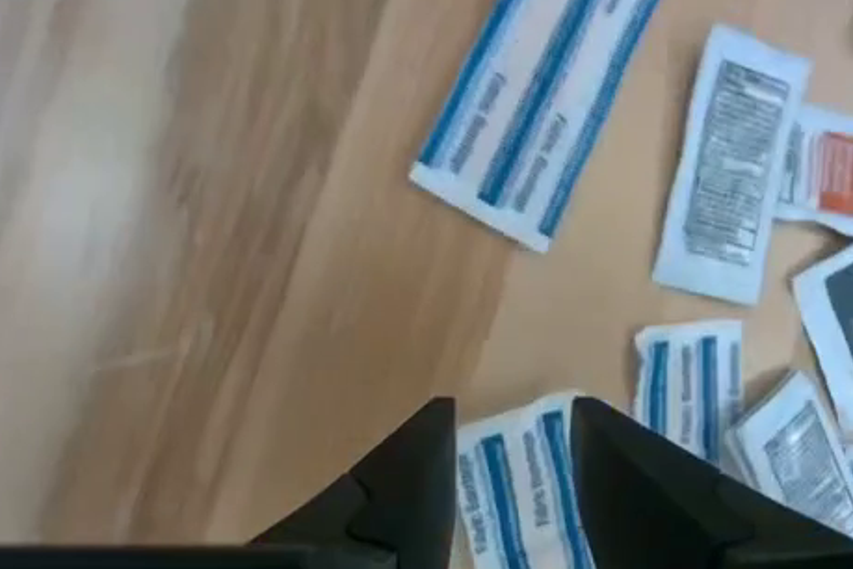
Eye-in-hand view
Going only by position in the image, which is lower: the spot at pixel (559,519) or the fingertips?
The spot at pixel (559,519).
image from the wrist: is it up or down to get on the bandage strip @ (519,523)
Down.
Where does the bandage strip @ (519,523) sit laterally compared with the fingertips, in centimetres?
Right by 0.3 centimeters.
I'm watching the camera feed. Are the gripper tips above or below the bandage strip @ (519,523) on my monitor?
Above.
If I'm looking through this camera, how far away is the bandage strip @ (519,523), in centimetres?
14.0 centimeters.
